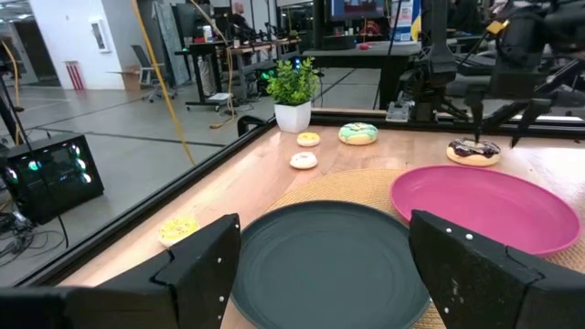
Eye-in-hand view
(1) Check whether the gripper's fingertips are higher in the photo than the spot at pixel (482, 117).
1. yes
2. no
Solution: 2
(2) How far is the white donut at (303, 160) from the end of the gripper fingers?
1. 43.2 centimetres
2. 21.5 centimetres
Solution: 1
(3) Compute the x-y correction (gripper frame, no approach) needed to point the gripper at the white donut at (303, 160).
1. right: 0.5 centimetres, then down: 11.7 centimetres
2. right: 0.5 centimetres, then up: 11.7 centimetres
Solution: 1
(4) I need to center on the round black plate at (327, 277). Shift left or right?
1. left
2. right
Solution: 2
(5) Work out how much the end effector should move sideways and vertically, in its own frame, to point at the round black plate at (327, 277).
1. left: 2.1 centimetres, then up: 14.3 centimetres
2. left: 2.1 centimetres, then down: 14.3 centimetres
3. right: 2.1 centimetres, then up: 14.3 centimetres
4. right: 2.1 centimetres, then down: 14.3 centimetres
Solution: 4
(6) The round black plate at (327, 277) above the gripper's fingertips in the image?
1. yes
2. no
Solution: 2
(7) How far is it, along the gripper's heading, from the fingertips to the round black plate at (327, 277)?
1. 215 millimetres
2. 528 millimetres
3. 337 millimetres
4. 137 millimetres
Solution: 4
